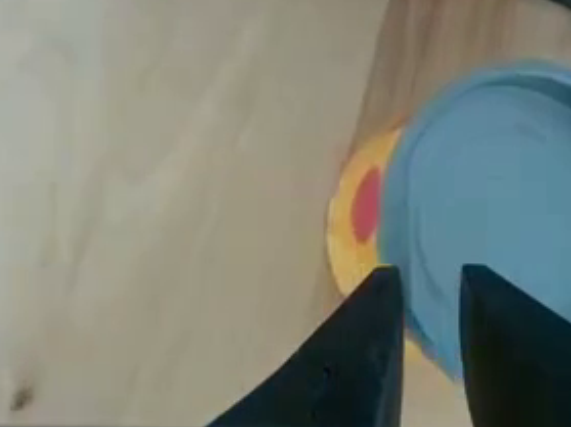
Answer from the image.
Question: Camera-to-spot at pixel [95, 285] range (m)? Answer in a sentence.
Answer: The range from the camera to the spot at pixel [95, 285] is 0.134 meters.

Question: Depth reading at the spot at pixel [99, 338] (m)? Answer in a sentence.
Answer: The camera sees the spot at pixel [99, 338] at a depth of 0.134 meters.

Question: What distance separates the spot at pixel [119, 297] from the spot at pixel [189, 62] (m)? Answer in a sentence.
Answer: The vector from the spot at pixel [119, 297] to the spot at pixel [189, 62] has a length of 0.050 meters.

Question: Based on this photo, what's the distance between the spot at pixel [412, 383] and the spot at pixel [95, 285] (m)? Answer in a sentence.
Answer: Between the spot at pixel [412, 383] and the spot at pixel [95, 285], the distance is 0.071 meters.

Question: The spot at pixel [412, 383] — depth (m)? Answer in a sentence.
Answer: The spot at pixel [412, 383] is at a depth of 0.148 meters.

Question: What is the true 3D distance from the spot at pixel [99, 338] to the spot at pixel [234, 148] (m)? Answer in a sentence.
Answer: The actual distance between the spot at pixel [99, 338] and the spot at pixel [234, 148] is close to 0.046 meters.

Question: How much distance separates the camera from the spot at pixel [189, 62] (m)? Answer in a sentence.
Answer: In this image, the depth of the spot at pixel [189, 62] is roughly 0.140 meters.

